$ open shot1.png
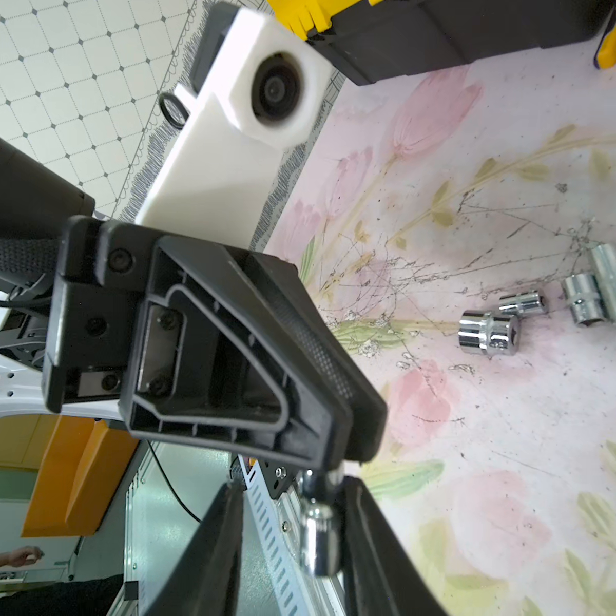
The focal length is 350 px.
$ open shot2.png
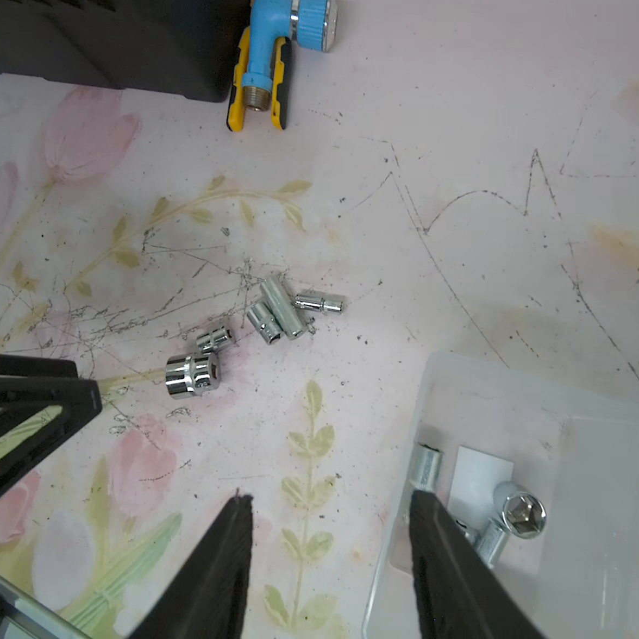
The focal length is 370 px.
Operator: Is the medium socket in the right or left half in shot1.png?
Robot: Right
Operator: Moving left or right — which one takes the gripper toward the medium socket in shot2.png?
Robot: Left
